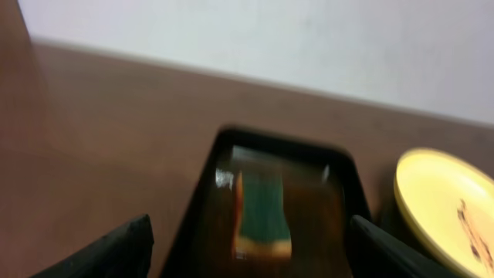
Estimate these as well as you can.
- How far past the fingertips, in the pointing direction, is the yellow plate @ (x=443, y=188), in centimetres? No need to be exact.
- ~21 centimetres
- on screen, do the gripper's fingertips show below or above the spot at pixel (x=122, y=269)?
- above
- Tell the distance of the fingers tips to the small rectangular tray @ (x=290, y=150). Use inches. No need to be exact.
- ~11 inches
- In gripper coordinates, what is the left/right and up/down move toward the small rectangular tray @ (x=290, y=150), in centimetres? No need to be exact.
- right 6 centimetres, then down 10 centimetres
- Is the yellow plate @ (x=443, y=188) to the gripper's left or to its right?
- right
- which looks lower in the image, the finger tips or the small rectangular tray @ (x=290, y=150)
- the finger tips
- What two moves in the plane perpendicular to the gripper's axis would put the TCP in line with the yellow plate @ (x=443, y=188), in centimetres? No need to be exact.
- right 27 centimetres, then down 14 centimetres
